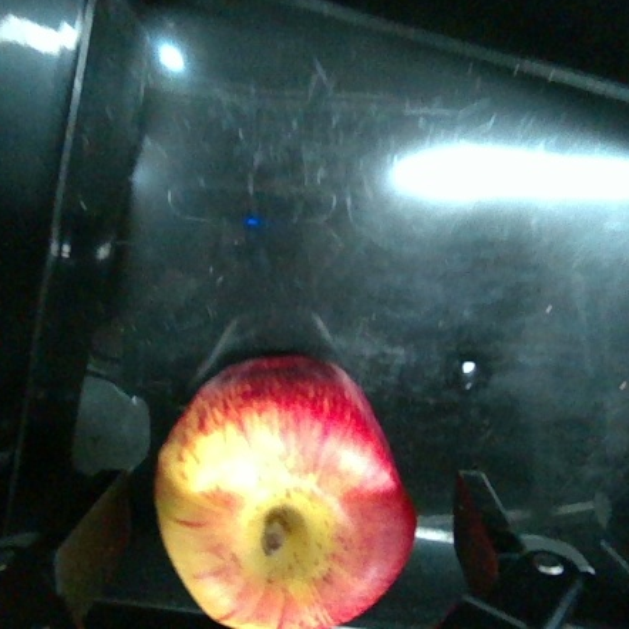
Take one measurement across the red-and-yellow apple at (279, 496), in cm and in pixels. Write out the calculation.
Actual size ≈ 6.0 cm
Opposite edges: (164, 543), (390, 453)
Size in the image = √((390 − 164)² + (543 − 453)²) = 243 px
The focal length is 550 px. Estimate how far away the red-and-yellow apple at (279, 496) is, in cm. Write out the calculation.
Distance = focal length × actual size ÷ size in the image = 550 × 6.0 ÷ 243 = 13.6 cm
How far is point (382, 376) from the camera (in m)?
0.20
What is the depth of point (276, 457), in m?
0.13
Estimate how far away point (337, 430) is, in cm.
13.8
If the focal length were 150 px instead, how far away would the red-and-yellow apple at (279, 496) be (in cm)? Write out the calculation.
Distance = focal length × actual size ÷ size in the image = 150 × 6.0 ÷ 243 = 3.7 cm
